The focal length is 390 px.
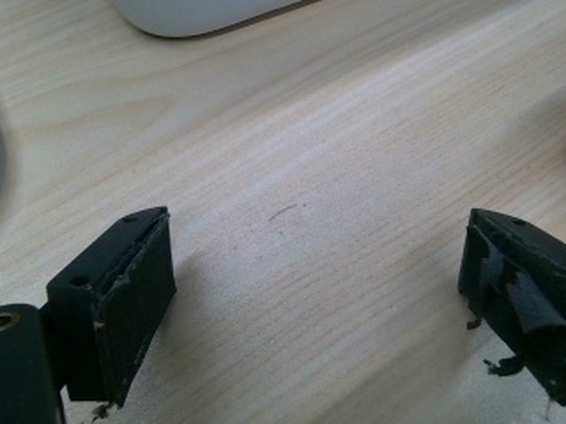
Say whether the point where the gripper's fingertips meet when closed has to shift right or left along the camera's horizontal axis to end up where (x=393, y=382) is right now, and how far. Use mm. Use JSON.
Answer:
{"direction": "right", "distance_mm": 17}

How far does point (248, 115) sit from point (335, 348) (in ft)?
0.264

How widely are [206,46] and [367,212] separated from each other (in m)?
0.091

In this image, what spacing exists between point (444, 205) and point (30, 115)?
0.141 meters

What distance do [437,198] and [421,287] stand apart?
1.15 inches

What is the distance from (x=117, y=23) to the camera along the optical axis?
6.14 inches

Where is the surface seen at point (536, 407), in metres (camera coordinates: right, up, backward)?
(0.060, -0.046, -0.090)

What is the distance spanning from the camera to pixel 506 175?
4.73 inches

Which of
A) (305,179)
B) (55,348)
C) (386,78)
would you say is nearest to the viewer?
(55,348)

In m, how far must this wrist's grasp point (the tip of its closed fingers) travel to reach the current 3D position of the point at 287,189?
0.017

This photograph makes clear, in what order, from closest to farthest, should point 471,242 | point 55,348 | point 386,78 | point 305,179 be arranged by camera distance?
1. point 55,348
2. point 471,242
3. point 305,179
4. point 386,78

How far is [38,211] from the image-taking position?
0.115 m

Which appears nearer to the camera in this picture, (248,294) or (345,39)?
(248,294)

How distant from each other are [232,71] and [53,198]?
75 millimetres

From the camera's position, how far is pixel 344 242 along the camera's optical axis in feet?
0.360

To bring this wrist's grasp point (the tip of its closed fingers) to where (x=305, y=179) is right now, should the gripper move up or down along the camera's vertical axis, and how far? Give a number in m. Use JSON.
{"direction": "up", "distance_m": 0.018}

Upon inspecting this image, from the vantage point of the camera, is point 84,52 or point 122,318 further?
point 84,52

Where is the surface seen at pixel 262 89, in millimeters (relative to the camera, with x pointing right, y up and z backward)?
(-7, 44, -138)

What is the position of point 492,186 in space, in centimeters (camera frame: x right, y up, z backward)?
(6.5, 0.8, -11.8)

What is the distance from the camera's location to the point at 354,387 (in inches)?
3.61

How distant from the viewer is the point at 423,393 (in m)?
0.091

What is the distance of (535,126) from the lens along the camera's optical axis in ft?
0.425

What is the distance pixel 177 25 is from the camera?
14.2cm

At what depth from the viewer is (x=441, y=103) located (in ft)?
0.441

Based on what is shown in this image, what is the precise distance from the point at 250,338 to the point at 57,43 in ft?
0.454

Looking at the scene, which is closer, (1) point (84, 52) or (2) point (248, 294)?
(2) point (248, 294)

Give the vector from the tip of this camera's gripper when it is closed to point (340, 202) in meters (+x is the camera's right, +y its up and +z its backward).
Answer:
(0.008, 0.010, -0.002)
